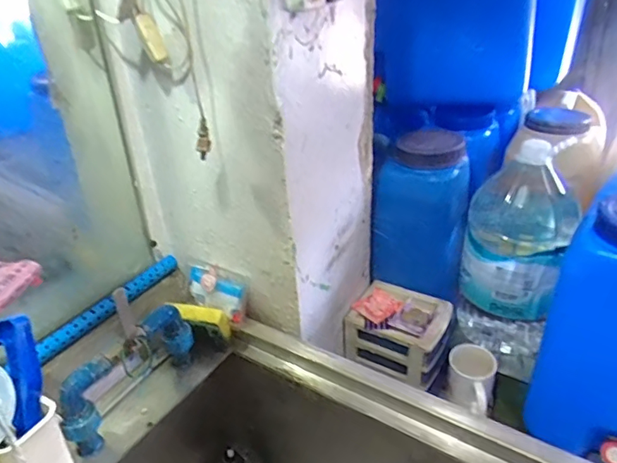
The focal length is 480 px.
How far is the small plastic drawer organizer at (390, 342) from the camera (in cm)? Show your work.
Opposite edges: (345, 316), (445, 350)
Physical size ≈ 20.0 cm
Apparent size = √((445 - 345)² + (350 - 316)²) = 106 px
Depth = focal length × physical size / apparent size = 480 × 20.0 / 106 = 90.6 cm
